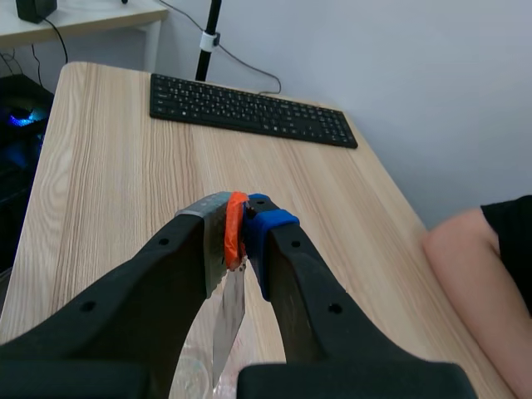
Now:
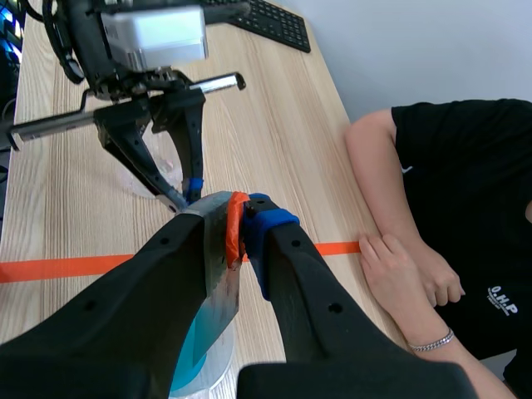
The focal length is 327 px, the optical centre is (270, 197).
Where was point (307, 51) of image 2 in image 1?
[355, 146]
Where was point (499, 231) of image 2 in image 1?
out of view
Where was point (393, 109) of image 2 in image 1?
[484, 209]
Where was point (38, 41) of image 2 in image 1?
[46, 205]
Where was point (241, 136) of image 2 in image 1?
hidden
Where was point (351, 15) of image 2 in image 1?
[396, 100]
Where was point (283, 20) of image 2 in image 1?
[322, 118]
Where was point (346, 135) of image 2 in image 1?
[425, 245]
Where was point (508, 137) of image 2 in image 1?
out of view
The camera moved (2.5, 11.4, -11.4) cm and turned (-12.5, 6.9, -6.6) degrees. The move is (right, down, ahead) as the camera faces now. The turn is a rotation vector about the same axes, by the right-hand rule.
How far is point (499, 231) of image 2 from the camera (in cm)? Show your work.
In image 1: out of view, so can't triangulate
Estimated depth: about 53.3 cm
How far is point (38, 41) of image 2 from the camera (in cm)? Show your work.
In image 1: (46, 205)
Lens distortion: small
With the camera's turn undone = (46, 205) rotated by (12.5, -6.9, 6.6) degrees = (-20, 98)
Disparity in x = -20 - 38 = -58 px
Pixels from centre = -20 - 270 = -290 px
Depth = (focal length * move right - pixels from centre * move ahead) / disparity = (327 * 2.5 - (-290) * (-11.4)) / (-58) = (817.5 - 3306) / (-58) = -2488.5 / (-58) = 42.9 cm
